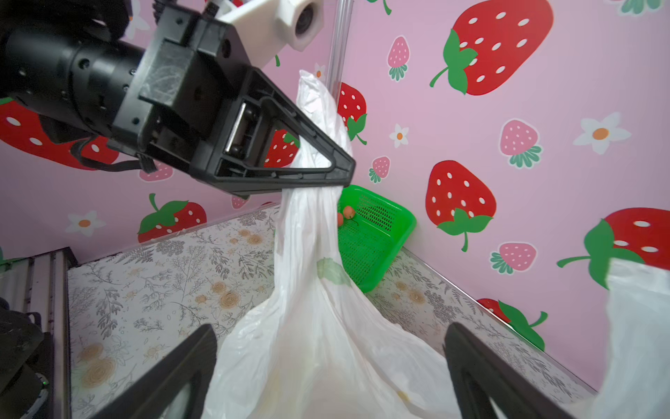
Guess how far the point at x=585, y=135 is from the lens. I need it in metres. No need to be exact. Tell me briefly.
The point at x=585, y=135 has a depth from the camera of 0.42 m.
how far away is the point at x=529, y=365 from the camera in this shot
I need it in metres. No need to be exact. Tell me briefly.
The depth of the point at x=529, y=365 is 0.48 m.
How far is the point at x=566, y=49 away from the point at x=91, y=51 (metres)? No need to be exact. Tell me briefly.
From the point at x=566, y=49 to the point at x=91, y=51 it is 0.64 m.
